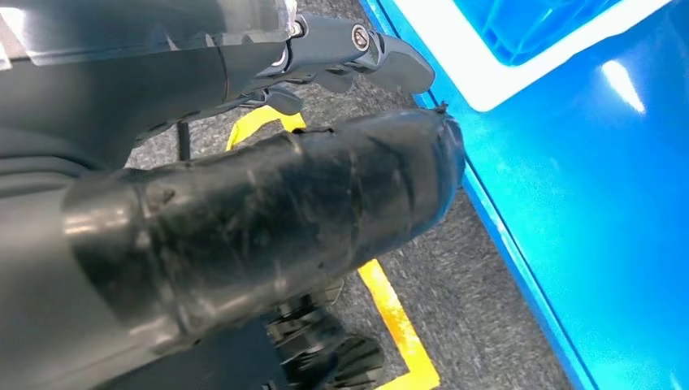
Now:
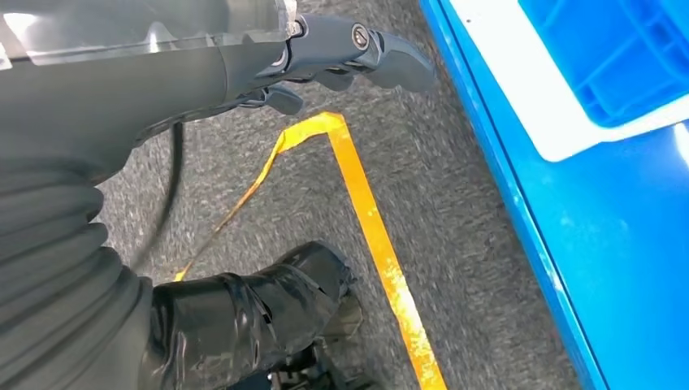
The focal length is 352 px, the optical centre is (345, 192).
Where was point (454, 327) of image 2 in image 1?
[424, 289]
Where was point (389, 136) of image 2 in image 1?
[341, 114]
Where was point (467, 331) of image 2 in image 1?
[437, 292]
